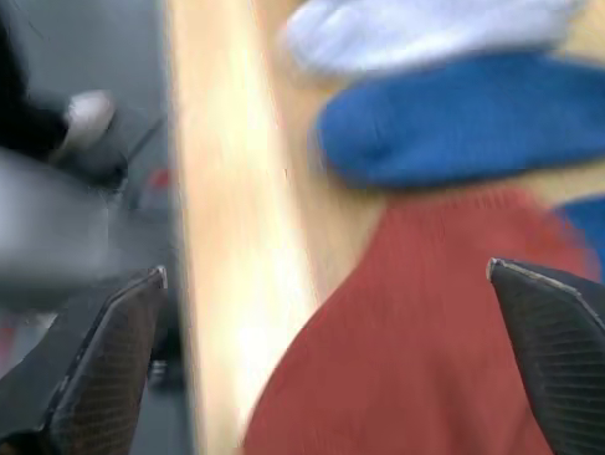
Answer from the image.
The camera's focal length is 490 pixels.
How far is it from pixel (198, 13) over to pixel (242, 136)?
(A) 0.047 meters
(B) 0.030 meters
(C) 0.075 meters
(D) 0.120 meters
(D) 0.120 meters
distance camera pixel (127, 338)
(A) 0.053 meters
(B) 0.080 meters
(B) 0.080 meters
Range to pixel (420, 399)?
(A) 0.202 meters
(B) 0.110 meters
(A) 0.202 meters
how far is it pixel (127, 338) to pixel (52, 243)
(A) 0.266 meters
(B) 0.507 meters
(A) 0.266 meters
How distant is pixel (185, 5) from pixel (420, 399)?
(A) 0.214 meters
(B) 0.301 meters
(C) 0.153 meters
(B) 0.301 meters
Figure out the depth difference between pixel (242, 136) and the closer pixel (235, 282)
(A) 0.043 meters
(B) 0.021 meters
(A) 0.043 meters
i need the depth for pixel (52, 243)
(A) 0.310 meters
(B) 1.166 meters
(C) 0.750 meters
(D) 0.482 meters
(A) 0.310 meters
Depth to pixel (198, 13), please.
(A) 0.213 meters
(B) 0.340 meters
(B) 0.340 meters
